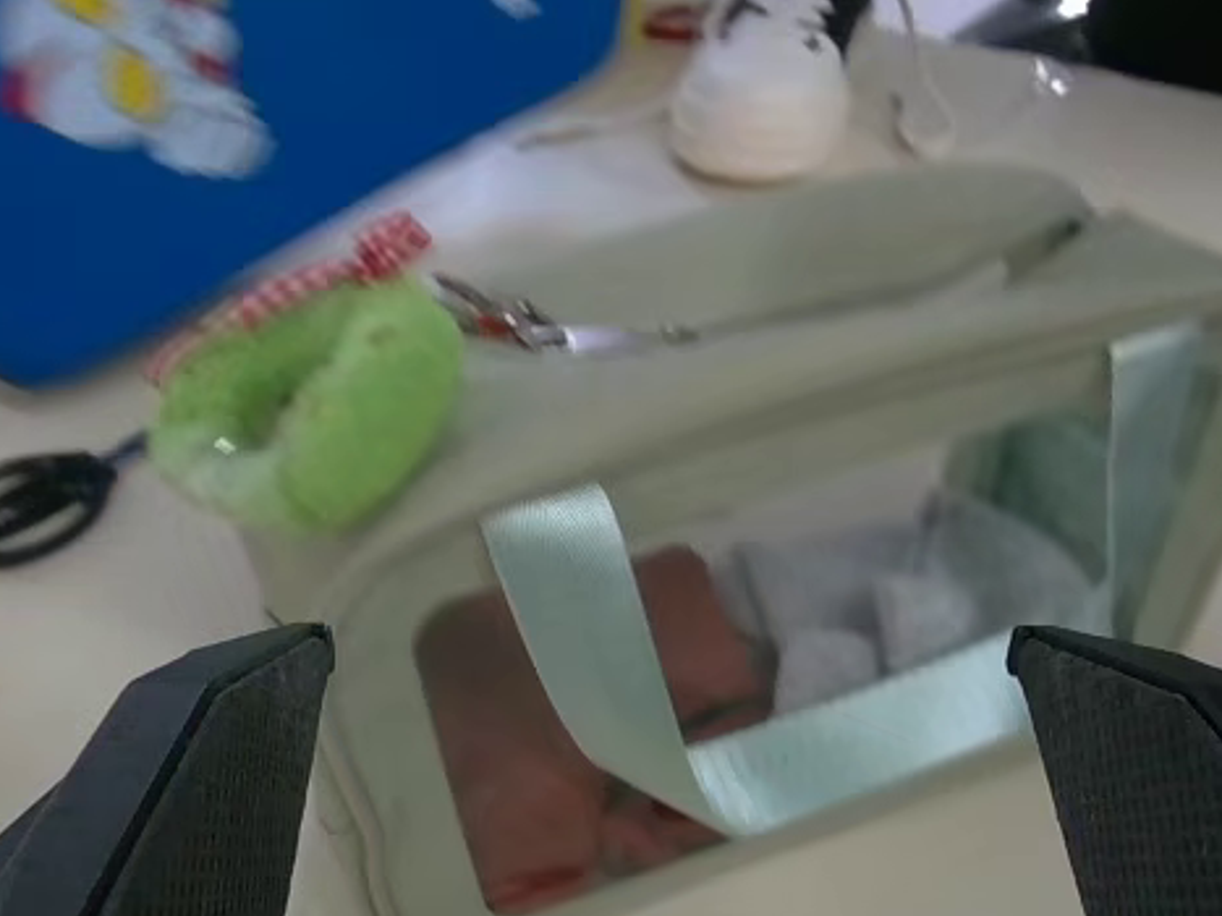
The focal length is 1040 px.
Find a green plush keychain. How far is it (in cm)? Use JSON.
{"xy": [302, 420], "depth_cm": 17.3}
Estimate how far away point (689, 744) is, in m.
0.239
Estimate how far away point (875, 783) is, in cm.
26.2
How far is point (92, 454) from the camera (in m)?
0.423
